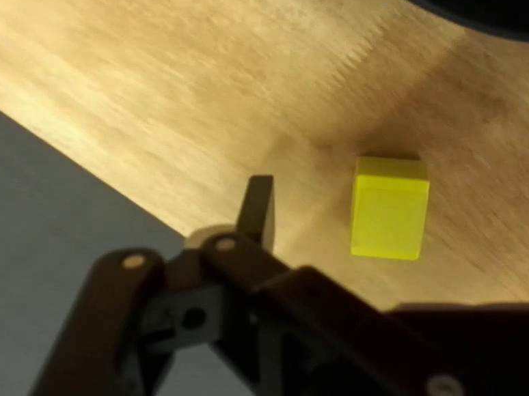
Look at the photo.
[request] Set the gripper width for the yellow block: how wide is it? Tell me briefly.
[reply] 2.9 centimetres, roughly.
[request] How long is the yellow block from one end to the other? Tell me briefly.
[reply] About 4.0 centimetres, I think.
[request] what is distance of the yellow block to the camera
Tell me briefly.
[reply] Roughly 19.5 centimetres.
